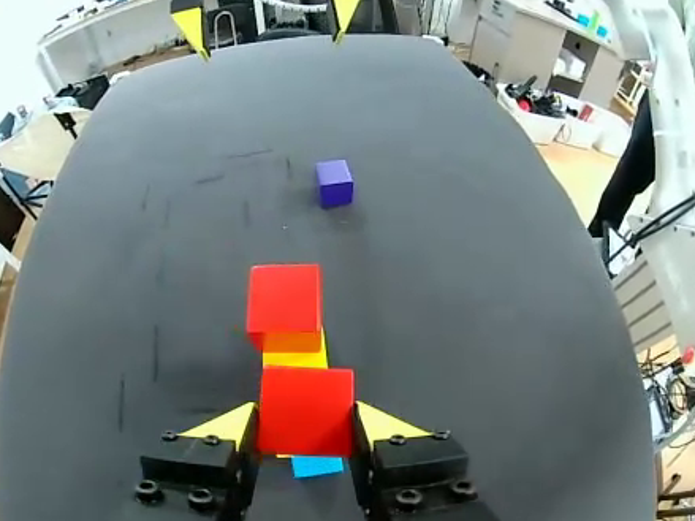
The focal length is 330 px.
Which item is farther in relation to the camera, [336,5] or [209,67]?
[209,67]

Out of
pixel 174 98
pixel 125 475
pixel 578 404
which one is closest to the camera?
pixel 125 475

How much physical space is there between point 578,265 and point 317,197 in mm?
292

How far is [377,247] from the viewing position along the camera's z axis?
0.967ft

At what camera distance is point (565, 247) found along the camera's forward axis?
1.026 ft

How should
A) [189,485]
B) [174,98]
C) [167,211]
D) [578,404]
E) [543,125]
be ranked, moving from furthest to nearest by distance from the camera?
[543,125] > [174,98] > [167,211] > [578,404] > [189,485]

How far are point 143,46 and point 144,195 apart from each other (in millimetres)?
3014

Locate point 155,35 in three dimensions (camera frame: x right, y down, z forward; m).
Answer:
(-1.572, -2.028, 2.070)

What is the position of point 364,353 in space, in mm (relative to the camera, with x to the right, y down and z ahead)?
(14, 70, 243)

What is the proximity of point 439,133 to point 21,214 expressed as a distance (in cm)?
206.8

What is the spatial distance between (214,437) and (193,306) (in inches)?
7.92

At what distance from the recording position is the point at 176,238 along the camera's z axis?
0.289 metres

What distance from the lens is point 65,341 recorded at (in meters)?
0.222

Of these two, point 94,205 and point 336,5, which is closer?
point 336,5

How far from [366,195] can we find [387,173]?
0.042 m

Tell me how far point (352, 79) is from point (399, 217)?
0.275 metres

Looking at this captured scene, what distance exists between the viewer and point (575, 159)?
1687mm

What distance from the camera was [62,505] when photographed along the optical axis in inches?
5.56

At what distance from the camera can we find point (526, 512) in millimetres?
177

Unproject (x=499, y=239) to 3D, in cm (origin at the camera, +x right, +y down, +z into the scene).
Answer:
(15.3, -2.2, 31.0)

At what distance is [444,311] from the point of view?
0.266m

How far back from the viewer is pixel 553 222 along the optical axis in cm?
33.0

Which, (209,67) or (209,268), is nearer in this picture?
(209,268)
